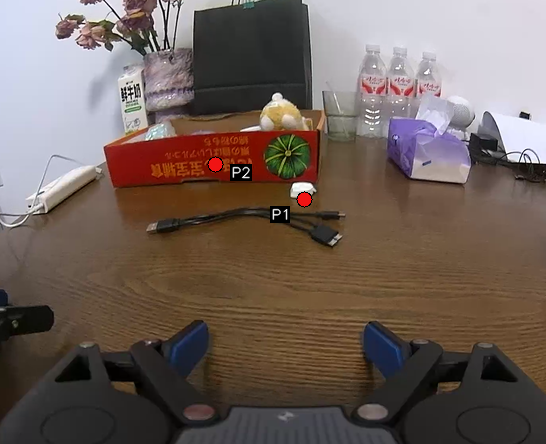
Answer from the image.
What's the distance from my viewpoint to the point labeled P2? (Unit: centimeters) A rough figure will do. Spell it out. Thirty-eight centimetres.
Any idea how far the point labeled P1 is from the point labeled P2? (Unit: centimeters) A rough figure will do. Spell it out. Thirteen centimetres.
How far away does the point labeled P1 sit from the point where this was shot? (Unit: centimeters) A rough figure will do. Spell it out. Thirty-three centimetres.
